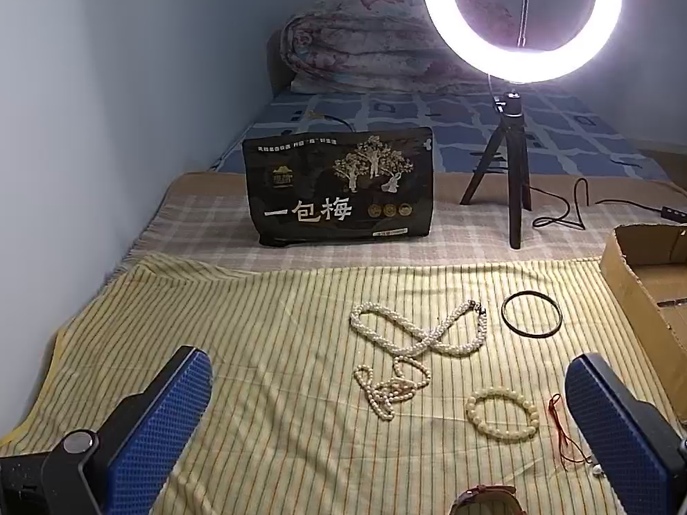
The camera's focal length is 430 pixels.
### How wide is the black snack bag near [314, 186] from the gripper's point of view?
0.140 m

### Distance from the black snack bag near [314, 186] to the brown-strapped wristwatch near [484, 493]?
0.397 m

### Can you estimate how long the black snack bag near [314, 186] is?
0.236 m

### Please report the distance between the lens and the black snack bag near [314, 186].
0.531 m

### how far away is the brown-strapped wristwatch near [484, 493] from the camera in this shot
0.266 m

